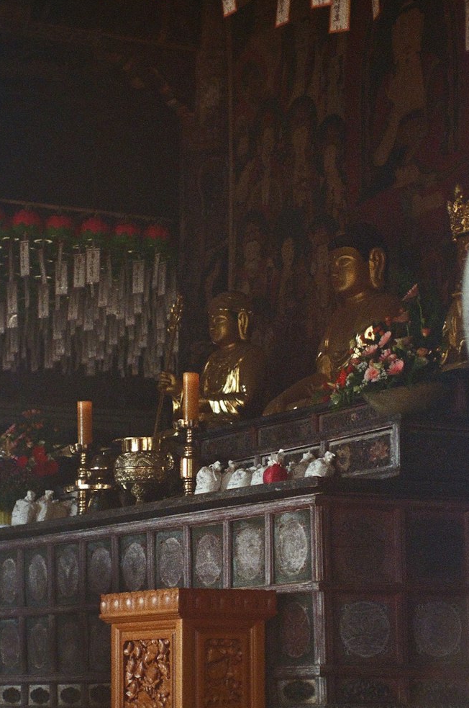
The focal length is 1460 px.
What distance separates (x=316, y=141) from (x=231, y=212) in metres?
1.09

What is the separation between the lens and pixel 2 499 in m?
7.95

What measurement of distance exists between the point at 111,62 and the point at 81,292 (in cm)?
161

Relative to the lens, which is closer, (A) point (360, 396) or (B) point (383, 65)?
(A) point (360, 396)

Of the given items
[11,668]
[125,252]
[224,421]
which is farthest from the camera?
[125,252]

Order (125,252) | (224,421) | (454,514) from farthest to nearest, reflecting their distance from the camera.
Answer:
(125,252)
(224,421)
(454,514)

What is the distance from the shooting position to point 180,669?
5283 millimetres

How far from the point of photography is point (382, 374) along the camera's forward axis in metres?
6.08

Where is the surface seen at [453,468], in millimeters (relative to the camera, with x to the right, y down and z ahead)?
(879, 459, 5864)

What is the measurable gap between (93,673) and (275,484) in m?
1.50

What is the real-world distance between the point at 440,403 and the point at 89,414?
214cm

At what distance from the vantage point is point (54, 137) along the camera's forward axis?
36.3ft

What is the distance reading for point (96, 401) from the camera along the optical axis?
462 inches

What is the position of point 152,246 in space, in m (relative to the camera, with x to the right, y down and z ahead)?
(-0.57, -0.74, 10.14)

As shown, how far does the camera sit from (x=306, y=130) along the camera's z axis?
9.42m

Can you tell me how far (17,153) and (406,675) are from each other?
21.5 ft

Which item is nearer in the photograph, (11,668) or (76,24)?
(11,668)

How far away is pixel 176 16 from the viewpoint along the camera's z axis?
1019cm

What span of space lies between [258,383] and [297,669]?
3.49 metres

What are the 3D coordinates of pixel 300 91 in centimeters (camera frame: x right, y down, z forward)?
(42, -168, 949)

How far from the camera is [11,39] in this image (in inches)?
406

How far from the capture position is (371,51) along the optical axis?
29.0 feet

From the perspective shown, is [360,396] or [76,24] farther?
[76,24]
